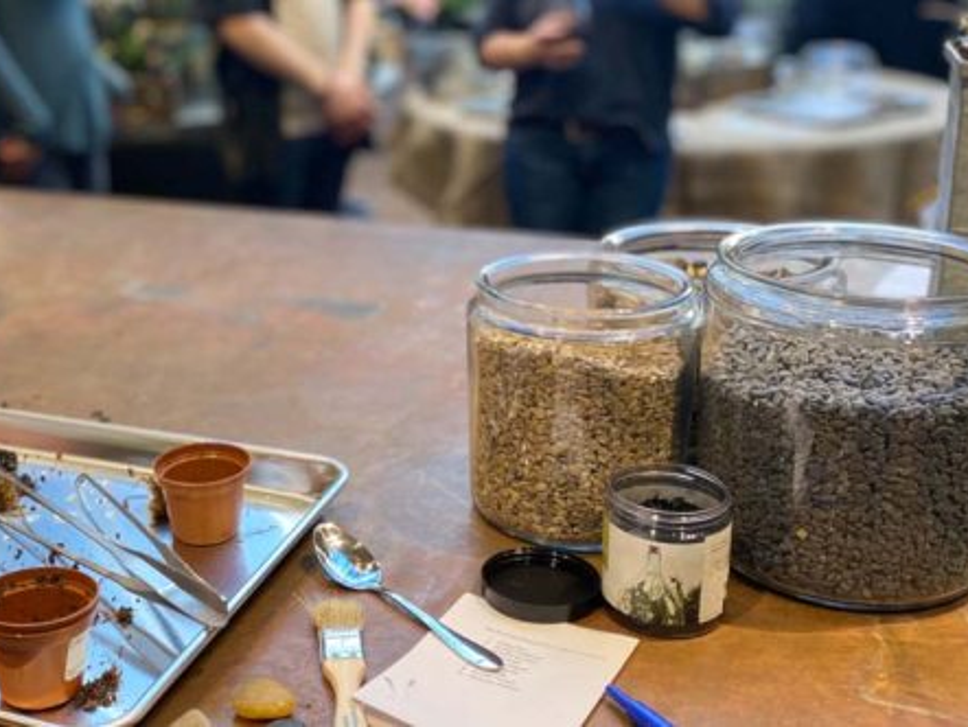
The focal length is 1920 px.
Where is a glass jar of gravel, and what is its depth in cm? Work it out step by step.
Pixel: (861, 408)
Opposite edges: (857, 224), (870, 609)
Size in the image = sqrt((870 - 857)^2 + (609 - 224)^2) = 385 px
Actual size ≈ 22.7 cm
Depth = focal length * actual size / size in the image = 1920 * 22.7 / 385 = 113.2 cm
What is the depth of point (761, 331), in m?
1.162
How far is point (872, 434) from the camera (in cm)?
110.5
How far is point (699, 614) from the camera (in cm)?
112.3
